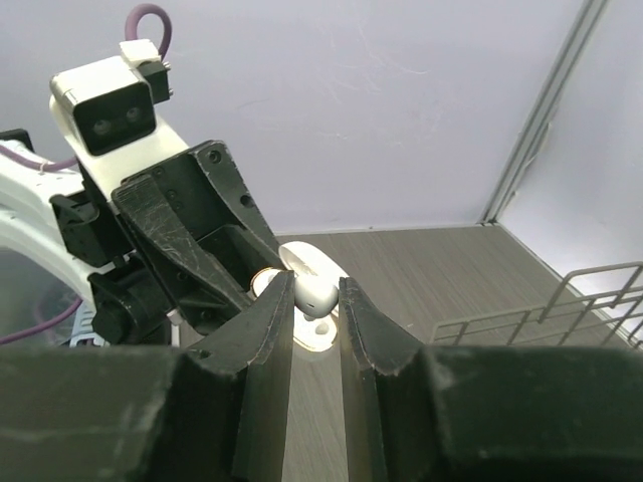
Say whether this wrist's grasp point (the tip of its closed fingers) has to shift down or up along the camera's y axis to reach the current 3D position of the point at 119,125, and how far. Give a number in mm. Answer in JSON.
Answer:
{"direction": "up", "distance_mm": 82}

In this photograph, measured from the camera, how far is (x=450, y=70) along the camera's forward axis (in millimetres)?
704

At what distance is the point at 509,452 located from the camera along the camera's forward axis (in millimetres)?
29

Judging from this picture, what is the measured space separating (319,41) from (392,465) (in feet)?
2.16

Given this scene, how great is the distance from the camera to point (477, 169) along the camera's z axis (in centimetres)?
86.3

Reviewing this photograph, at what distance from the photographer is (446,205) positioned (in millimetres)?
904

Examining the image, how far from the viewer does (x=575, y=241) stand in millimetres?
780

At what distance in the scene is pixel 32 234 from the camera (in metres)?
0.42

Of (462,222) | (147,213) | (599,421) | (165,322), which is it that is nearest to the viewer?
(599,421)

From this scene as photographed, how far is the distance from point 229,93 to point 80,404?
65.3 cm

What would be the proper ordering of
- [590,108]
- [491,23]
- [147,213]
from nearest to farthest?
1. [147,213]
2. [491,23]
3. [590,108]

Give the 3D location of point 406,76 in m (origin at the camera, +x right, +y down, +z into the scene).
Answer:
(0.146, -0.287, 0.686)

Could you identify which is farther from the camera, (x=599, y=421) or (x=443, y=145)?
(x=443, y=145)

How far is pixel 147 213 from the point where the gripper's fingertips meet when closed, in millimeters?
113

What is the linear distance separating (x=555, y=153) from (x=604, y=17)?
0.24 m

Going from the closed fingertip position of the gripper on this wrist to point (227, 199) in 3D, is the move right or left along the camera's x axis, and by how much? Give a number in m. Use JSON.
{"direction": "left", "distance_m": 0.053}

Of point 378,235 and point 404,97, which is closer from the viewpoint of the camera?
point 404,97

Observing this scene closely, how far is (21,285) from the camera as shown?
1.761 feet

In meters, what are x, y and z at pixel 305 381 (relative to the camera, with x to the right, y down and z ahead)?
(-0.021, 0.176, 0.491)

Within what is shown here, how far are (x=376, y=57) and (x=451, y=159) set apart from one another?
0.933 ft

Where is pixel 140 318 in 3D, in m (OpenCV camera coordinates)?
(-0.174, 0.075, 0.373)

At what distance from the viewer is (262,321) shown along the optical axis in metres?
0.10

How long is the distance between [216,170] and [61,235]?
208mm

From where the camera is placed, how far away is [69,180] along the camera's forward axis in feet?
1.22

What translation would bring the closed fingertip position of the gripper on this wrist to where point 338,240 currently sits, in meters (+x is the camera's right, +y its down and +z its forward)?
(0.031, -0.018, 0.594)

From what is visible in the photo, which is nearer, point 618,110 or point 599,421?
point 599,421

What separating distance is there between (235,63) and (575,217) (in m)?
0.70
